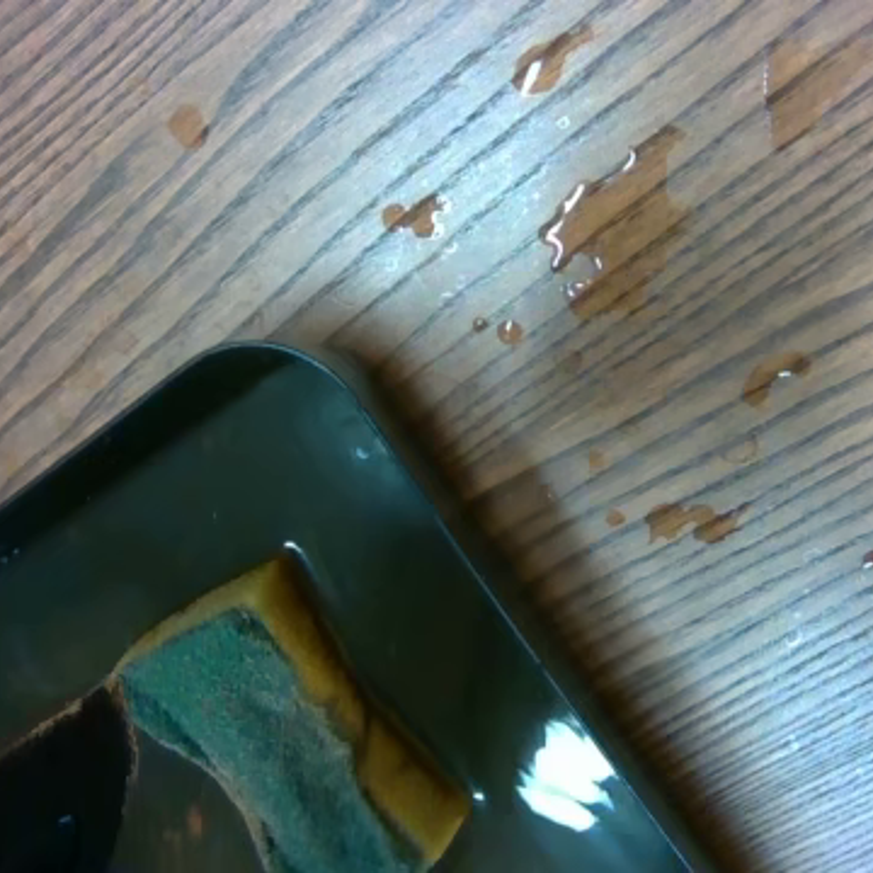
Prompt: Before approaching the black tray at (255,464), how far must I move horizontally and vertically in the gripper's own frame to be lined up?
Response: 0.068 m to the left, 0.024 m down

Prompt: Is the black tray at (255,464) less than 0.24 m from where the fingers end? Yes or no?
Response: yes

